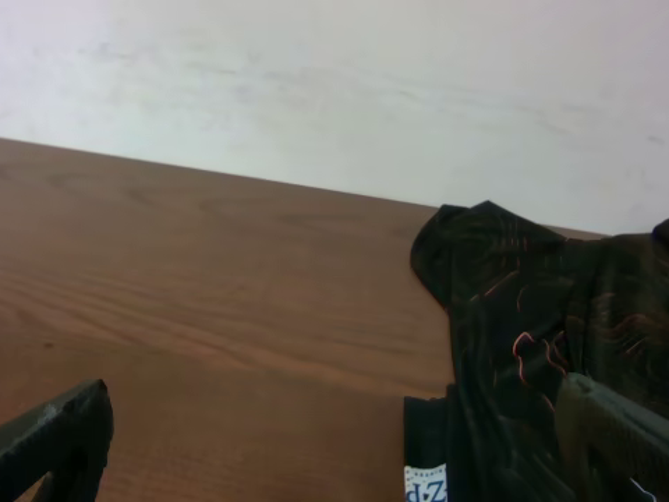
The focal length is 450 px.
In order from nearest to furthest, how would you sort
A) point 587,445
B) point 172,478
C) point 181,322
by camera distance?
point 587,445 < point 172,478 < point 181,322

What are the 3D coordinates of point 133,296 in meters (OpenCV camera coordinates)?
(-0.179, 0.040, 0.400)

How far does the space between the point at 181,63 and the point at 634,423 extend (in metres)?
0.631

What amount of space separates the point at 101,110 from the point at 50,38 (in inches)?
4.21

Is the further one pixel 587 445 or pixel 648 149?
pixel 648 149

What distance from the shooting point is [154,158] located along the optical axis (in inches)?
26.01

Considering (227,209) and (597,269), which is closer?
(597,269)

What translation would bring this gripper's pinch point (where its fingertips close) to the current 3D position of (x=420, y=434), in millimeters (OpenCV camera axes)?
(57, 85, 201)

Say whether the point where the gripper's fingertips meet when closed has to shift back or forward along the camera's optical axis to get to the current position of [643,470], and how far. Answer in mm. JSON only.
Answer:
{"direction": "back", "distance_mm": 24}

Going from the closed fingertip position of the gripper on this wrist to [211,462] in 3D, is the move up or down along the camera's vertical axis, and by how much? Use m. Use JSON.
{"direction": "down", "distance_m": 0.092}

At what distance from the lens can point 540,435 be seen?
0.976 ft

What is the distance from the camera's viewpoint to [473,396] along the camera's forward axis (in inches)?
12.77

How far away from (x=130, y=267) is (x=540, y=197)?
501 mm

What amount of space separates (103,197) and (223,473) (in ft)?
1.390

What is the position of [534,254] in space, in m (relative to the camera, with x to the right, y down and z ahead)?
(0.225, 0.004, 0.512)

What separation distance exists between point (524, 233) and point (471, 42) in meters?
0.231

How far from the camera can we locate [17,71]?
63.2 centimetres

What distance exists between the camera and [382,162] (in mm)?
607

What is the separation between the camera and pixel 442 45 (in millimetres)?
523

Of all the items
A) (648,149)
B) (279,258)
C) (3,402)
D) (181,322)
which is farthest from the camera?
(648,149)

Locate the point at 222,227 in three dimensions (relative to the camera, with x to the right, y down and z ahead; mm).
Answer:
(-130, -27, 525)

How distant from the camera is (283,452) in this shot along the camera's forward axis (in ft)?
0.920

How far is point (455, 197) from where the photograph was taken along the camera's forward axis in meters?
0.615

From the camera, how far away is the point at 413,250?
0.511 m

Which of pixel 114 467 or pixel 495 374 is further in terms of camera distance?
pixel 495 374

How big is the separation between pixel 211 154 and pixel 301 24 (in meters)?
0.218

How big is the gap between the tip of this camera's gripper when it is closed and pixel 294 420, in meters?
0.223
